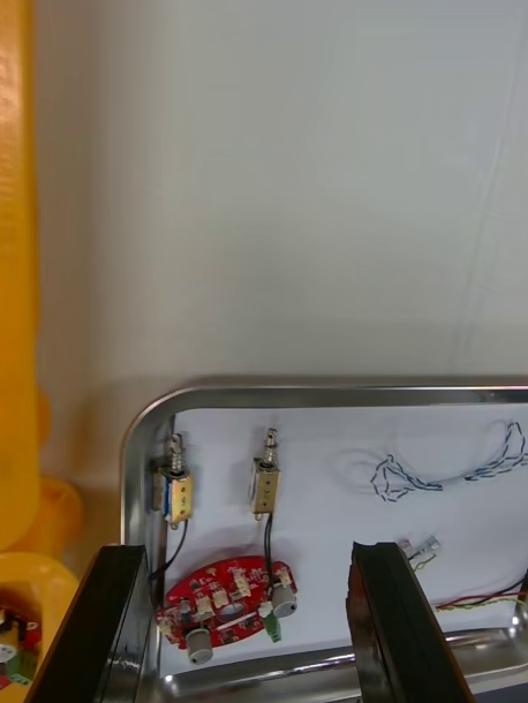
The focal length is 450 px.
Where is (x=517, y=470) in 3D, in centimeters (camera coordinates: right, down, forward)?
(18.6, 8.8, 33.7)

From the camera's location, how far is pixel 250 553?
0.975 feet

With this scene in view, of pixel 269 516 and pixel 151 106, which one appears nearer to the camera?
pixel 151 106

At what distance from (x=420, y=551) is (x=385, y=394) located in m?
0.162

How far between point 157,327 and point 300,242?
0.088m

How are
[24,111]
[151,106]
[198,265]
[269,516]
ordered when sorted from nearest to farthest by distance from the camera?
1. [24,111]
2. [151,106]
3. [198,265]
4. [269,516]

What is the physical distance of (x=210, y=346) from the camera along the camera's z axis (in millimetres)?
246

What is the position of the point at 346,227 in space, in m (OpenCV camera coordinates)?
(0.044, -0.067, 0.244)

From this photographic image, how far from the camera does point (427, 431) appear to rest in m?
0.302

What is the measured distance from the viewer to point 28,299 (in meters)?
0.152

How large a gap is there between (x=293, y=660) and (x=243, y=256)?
30.1 cm

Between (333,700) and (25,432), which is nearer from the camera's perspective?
(25,432)

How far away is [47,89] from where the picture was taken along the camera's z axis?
0.620 feet

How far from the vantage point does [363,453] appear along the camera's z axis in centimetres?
29.4

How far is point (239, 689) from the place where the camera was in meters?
0.318

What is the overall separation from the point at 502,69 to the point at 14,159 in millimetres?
245

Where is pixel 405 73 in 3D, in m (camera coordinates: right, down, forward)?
(0.071, -0.140, 0.226)

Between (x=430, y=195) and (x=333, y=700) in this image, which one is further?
(x=333, y=700)

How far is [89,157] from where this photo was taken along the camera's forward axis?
20.1 cm

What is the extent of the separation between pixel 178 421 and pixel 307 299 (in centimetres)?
9.9

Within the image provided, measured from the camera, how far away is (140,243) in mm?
219

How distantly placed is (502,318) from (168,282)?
211mm

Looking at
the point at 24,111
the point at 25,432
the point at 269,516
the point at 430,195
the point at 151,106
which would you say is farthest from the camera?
the point at 269,516
